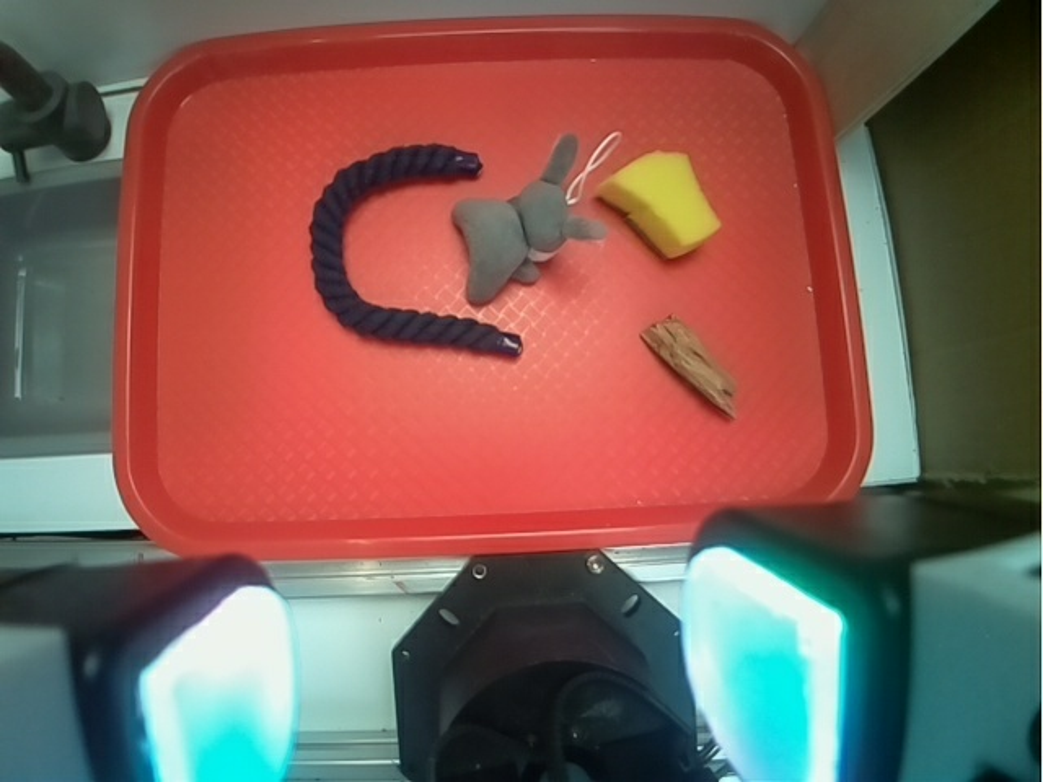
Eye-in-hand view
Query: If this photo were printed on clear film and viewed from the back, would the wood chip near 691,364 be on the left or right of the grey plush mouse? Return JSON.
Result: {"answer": "left"}
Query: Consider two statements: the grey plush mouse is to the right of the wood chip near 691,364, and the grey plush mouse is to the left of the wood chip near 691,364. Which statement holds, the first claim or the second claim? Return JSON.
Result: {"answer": "the second claim"}
